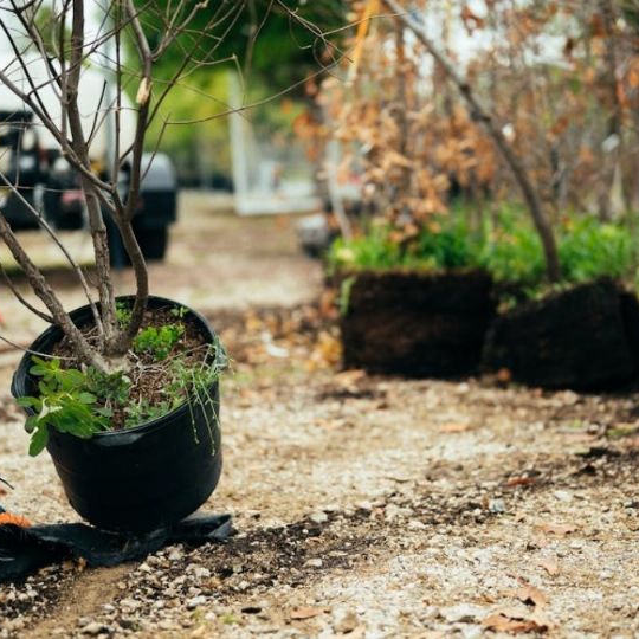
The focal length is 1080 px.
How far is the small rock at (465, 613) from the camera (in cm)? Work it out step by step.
Endpoints: (438, 612), (487, 612)
Real span ≈ 10.5 cm
Span in the image = 487 - 438 = 49 px
Distance from the camera = focal length · real span / span in the image = 1080 · 10.5 / 49 = 231.4 cm
